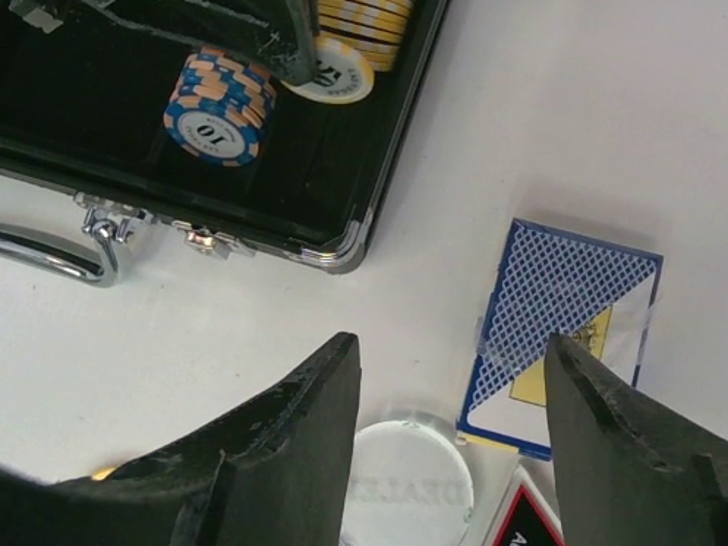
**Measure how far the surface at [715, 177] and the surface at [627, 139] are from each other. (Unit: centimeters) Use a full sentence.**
Between the surface at [715, 177] and the surface at [627, 139], the distance is 4.3 centimeters.

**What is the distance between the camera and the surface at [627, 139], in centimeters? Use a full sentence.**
The surface at [627, 139] appears at a camera distance of 27.6 centimeters.

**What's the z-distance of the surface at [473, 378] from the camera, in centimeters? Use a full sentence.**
The depth of the surface at [473, 378] is 24.9 centimeters.

